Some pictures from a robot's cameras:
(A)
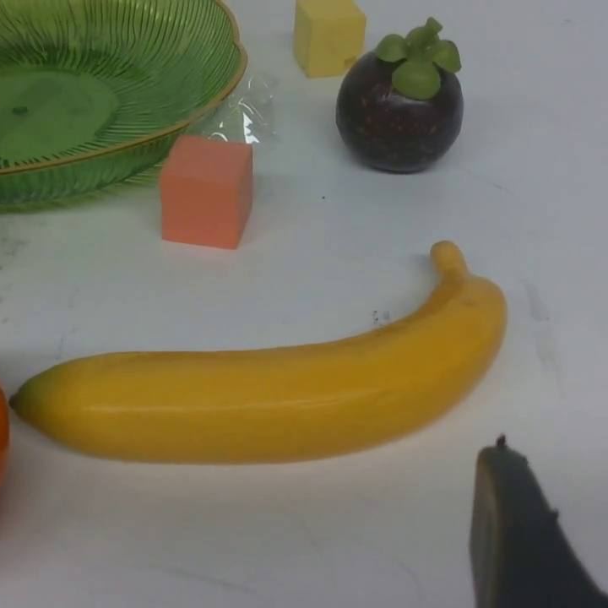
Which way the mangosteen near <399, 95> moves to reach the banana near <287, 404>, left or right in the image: left.
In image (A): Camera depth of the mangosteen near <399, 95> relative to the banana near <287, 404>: farther.
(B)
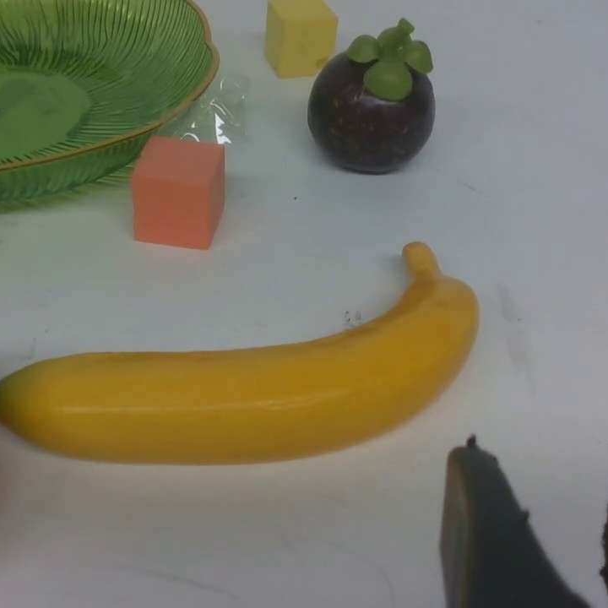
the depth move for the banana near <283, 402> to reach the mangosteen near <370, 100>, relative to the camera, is farther
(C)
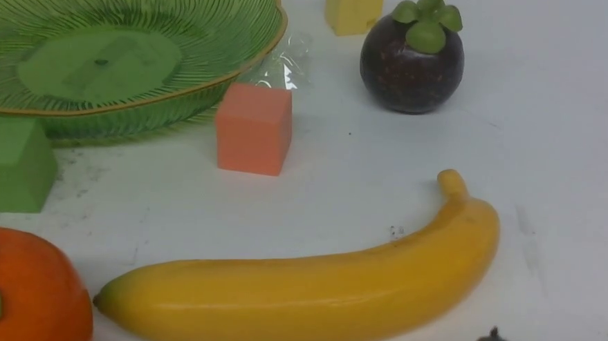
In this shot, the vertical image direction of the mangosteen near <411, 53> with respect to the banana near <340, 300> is up.
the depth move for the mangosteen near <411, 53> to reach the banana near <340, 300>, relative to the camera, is closer
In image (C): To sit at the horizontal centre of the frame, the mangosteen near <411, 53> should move left.
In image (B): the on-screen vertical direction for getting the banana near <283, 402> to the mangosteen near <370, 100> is up
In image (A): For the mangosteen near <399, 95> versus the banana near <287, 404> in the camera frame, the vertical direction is up.
